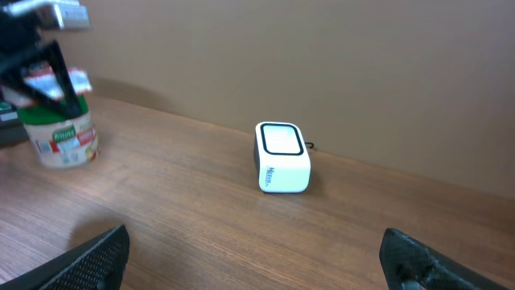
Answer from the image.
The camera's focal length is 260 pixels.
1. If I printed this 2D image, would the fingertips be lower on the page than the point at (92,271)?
no
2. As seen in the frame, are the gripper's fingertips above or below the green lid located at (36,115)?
below
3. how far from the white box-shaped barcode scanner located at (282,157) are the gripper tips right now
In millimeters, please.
roughly 355 mm
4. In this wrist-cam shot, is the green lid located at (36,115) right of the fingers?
no
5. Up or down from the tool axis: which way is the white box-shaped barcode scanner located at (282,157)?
down
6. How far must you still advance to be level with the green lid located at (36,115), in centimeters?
roughly 19.1 cm
